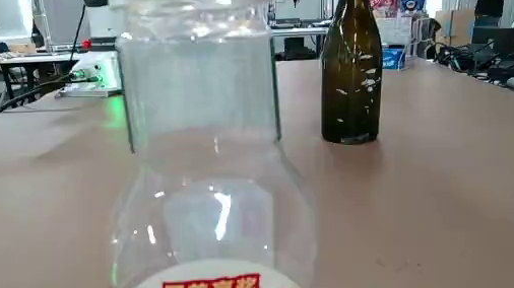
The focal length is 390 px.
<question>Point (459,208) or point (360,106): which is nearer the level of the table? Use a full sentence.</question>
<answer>Of point (459,208) and point (360,106), point (459,208) is lower.</answer>
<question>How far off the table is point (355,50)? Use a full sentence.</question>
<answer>Measured up from the table, point (355,50) is at 131 mm.</answer>
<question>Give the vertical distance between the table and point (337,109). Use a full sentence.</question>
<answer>Measured up from the table, point (337,109) is at 51 mm.</answer>
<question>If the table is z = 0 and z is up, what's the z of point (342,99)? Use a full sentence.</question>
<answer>Relative to the table, the height of point (342,99) is 66 mm.</answer>
